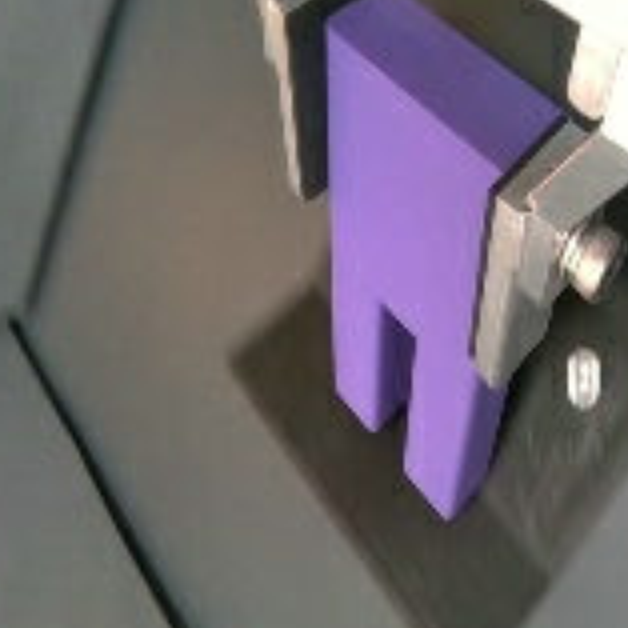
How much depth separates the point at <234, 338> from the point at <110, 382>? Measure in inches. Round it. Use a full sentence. The extra depth of the point at <110, 382> over the point at <234, 338> is 2 in.
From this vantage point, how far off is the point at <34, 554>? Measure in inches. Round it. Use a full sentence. The point at <34, 554> has a depth from the camera of 13 in.
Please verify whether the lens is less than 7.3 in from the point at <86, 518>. no
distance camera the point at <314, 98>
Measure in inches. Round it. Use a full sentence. The point at <314, 98> appears at a camera distance of 6 in.
